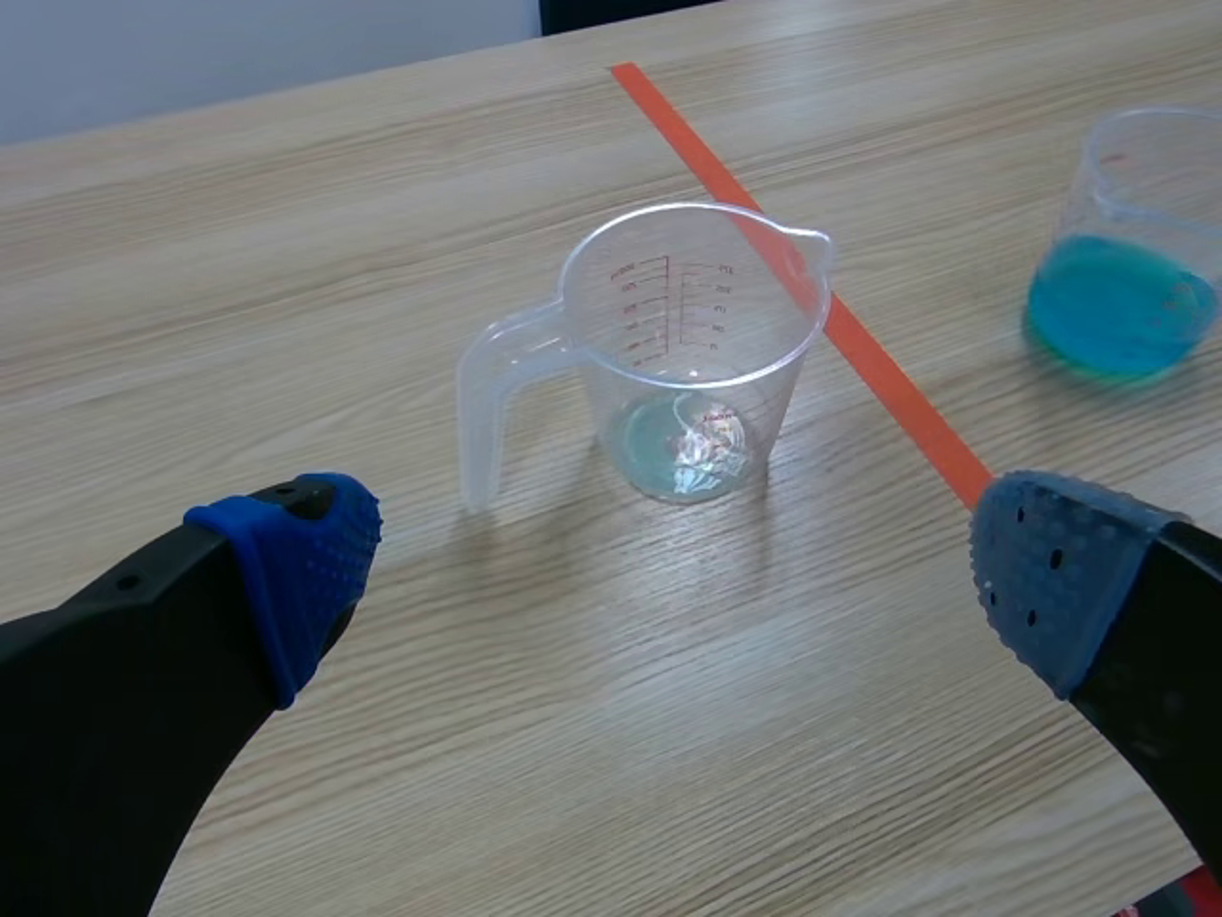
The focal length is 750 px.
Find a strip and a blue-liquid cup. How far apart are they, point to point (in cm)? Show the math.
Strip: at (898, 392), depth ≈ 34.1 cm
Blue-liquid cup: at (1121, 300), depth ≈ 31.2 cm
Difference in the image plane ≈ 9.1 cm
Depth difference = 34.1 − 31.2 = 2.9 cm
Distance = √(difference in the image plane² + depth difference²) = √(9.1² + 2.9²) = 9.6 cm
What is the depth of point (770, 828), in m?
0.239
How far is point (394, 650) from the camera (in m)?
0.274
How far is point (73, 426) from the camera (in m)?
0.334
